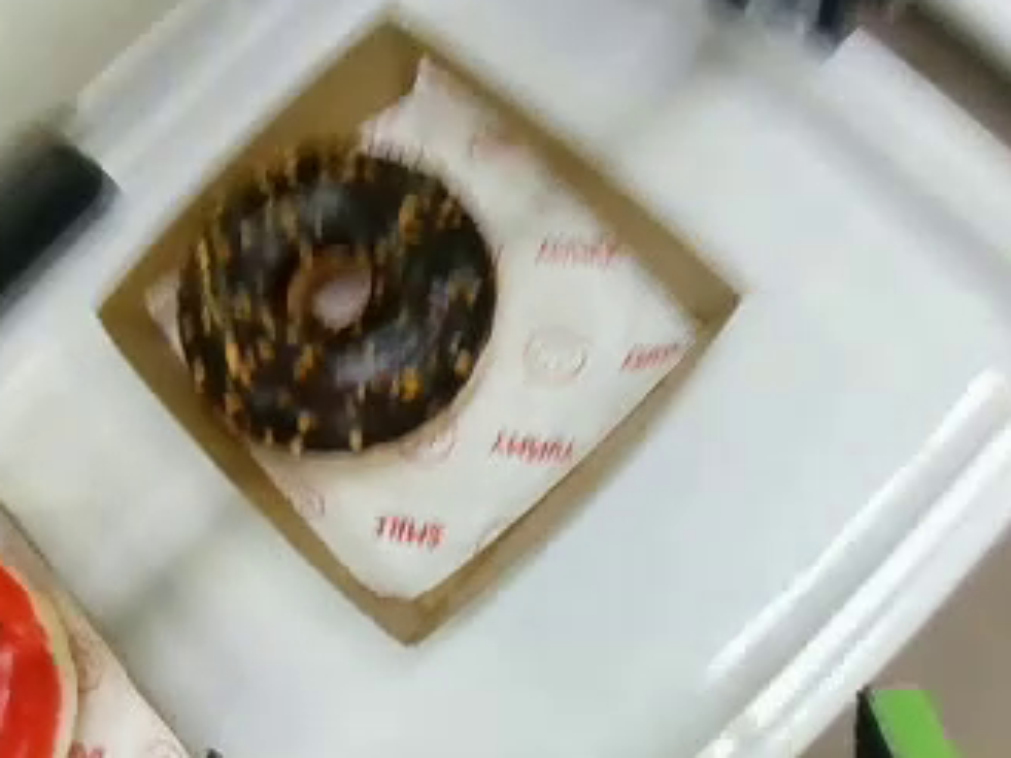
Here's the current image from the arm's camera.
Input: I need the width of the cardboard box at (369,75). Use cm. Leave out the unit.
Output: 14.4
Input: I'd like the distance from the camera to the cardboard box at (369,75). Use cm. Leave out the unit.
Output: 33.1
